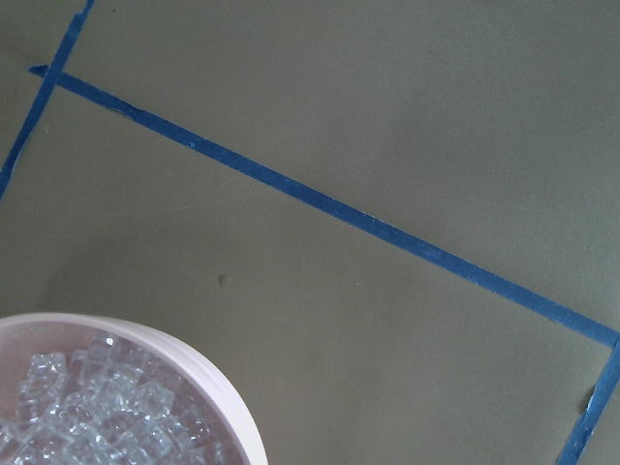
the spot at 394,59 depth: 28.0 centimeters.
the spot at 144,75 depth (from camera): 30.0 centimeters.
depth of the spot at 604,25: 26.6 centimeters.
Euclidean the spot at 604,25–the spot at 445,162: 12.3 centimeters.
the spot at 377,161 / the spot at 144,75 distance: 16.6 centimeters.
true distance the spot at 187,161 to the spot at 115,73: 8.0 centimeters.
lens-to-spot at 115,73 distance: 30.3 centimeters.
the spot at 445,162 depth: 27.4 centimeters.
